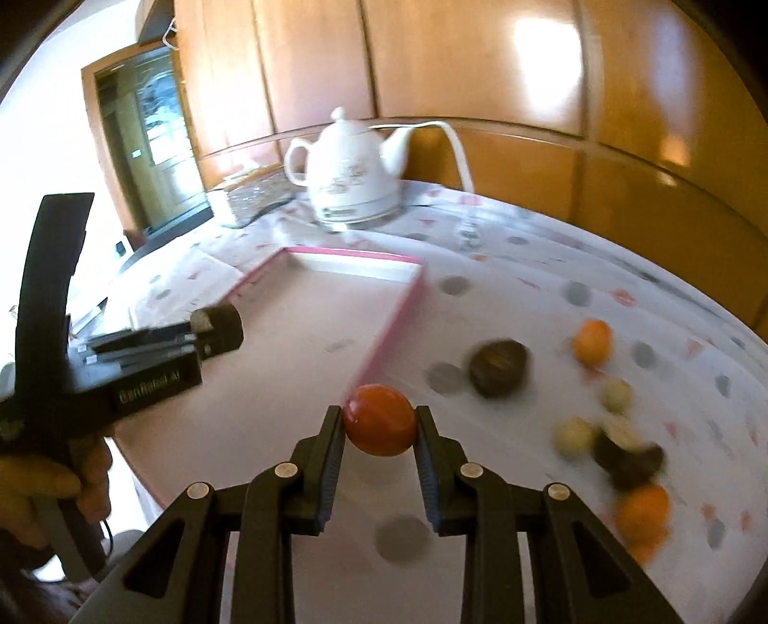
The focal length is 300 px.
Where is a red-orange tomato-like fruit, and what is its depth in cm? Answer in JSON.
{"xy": [379, 420], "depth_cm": 10.6}
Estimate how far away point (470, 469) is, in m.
0.076
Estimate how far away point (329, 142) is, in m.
0.372
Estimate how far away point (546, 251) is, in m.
0.338
